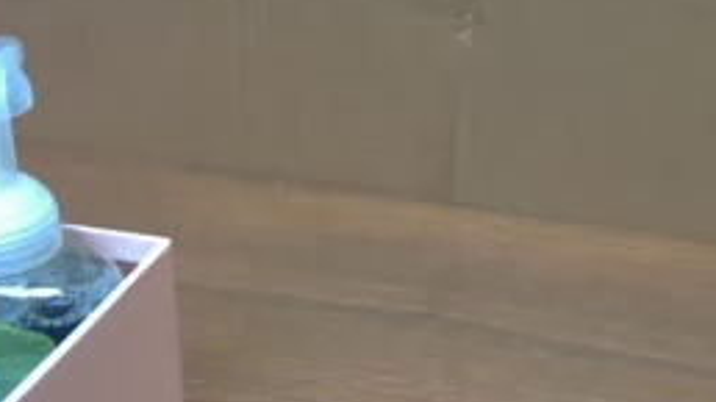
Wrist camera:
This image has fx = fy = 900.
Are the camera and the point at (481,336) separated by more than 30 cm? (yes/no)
yes
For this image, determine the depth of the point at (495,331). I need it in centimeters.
48.3 cm
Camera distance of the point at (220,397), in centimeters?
42.9 cm
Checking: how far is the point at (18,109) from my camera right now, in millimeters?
300 mm
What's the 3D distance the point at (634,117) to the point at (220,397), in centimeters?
32.0 cm
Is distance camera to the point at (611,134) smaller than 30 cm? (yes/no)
no
